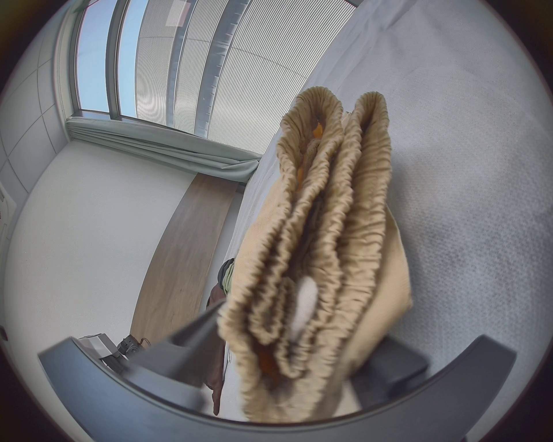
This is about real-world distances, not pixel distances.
[request] What's the as-the-crow-flies distance from point 140,210 to point 215,163?
[reply] Best guess: 27.7in.
[request] What's the as-the-crow-flies distance from point 225,245 to point 178,258?
[reply] Best guess: 13.2in.
[request] What's the as-the-crow-flies distance from point 239,143 to point 184,250?
[reply] Best guess: 35.4in.
[request] What's the extra depth of point 178,258 beyond point 263,192?
[reply] 14.6in behind.
[request] Looking from the camera, how much further away is point 239,143 than point 184,250?
[reply] By about 7.5in.
[request] How far from the camera would you say point 140,210 is?
[reply] Somewhere near 35.4in.
